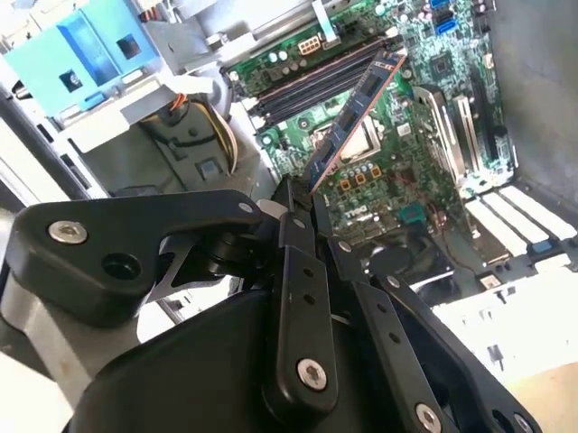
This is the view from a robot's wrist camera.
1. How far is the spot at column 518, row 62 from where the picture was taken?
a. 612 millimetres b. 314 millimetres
b
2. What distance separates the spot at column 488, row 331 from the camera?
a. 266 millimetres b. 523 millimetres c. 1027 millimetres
b
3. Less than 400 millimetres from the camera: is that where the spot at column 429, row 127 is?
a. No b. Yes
b
